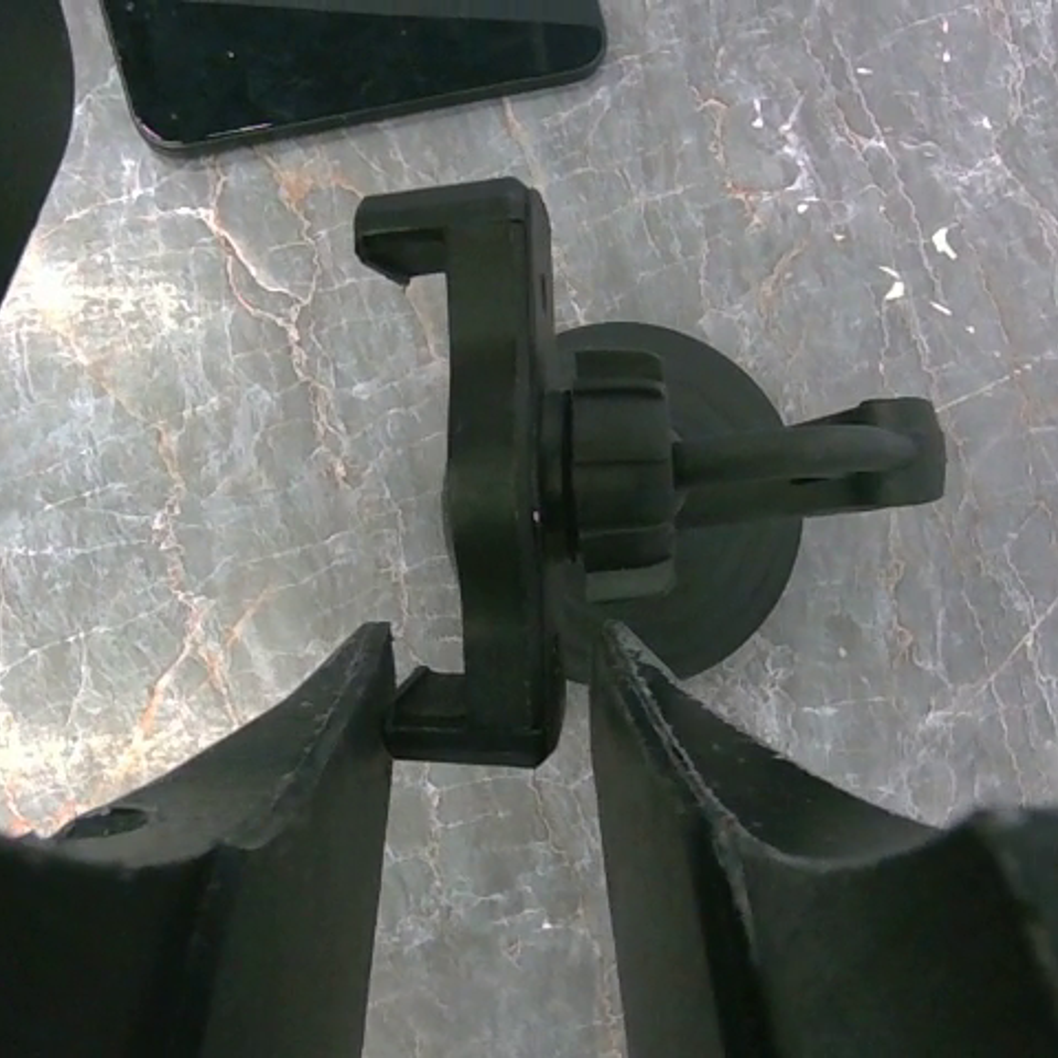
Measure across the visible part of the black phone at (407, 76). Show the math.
True size: about 14.0 cm
Edge pixels: (122, 76), (587, 76)
Size in the image = 587 - 122 = 465 px
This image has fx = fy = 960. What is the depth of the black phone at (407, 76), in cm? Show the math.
Depth = focal length * true size / size in the image = 960 * 14.0 / 465 = 28.9 cm
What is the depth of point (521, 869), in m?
0.293
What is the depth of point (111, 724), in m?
0.274
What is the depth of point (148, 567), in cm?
27.7
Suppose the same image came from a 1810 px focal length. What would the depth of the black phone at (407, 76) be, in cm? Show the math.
Depth = focal length * true size / size in the image = 1810 * 14.0 / 465 = 54.5 cm
